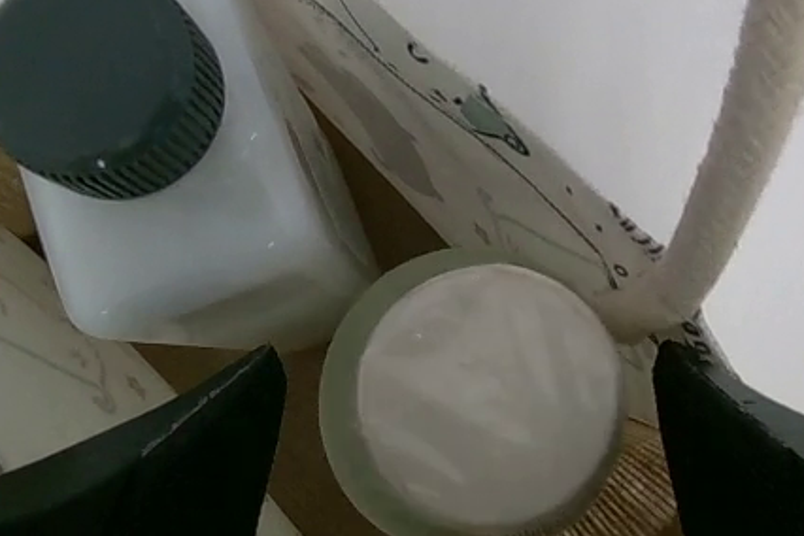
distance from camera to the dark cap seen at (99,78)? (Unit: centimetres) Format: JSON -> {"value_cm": 11.1}
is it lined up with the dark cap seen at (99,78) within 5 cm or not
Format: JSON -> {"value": false}
